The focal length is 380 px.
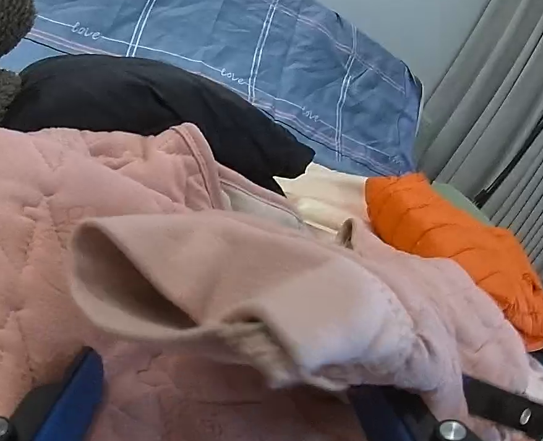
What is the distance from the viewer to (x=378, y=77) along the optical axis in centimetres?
118.3

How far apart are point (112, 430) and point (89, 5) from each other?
0.872 metres

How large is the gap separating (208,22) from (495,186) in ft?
3.824

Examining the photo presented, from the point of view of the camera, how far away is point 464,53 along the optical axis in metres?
1.489

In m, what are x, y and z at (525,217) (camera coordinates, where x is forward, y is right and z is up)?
(1.162, 0.932, 0.033)

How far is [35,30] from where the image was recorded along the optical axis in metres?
0.611

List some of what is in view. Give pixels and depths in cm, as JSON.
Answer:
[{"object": "black garment", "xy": [147, 107], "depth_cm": 22.2}, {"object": "pink quilted garment", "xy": [24, 255], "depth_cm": 11.0}, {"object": "orange puffer jacket", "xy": [456, 231], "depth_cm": 49.5}]

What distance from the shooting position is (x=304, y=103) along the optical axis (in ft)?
3.344

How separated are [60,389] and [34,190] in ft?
0.284

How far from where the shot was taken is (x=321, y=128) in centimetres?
104.0

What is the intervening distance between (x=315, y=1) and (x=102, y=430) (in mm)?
1204

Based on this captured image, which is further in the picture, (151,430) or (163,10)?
(163,10)

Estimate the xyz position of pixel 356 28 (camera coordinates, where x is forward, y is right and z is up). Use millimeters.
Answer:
(1125, 296, 634)

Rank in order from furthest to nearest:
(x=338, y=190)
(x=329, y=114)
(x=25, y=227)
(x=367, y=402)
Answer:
(x=329, y=114) > (x=338, y=190) > (x=25, y=227) > (x=367, y=402)

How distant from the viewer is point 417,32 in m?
1.369

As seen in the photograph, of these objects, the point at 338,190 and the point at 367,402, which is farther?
the point at 338,190

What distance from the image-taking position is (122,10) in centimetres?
72.2

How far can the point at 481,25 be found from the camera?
55.66 inches
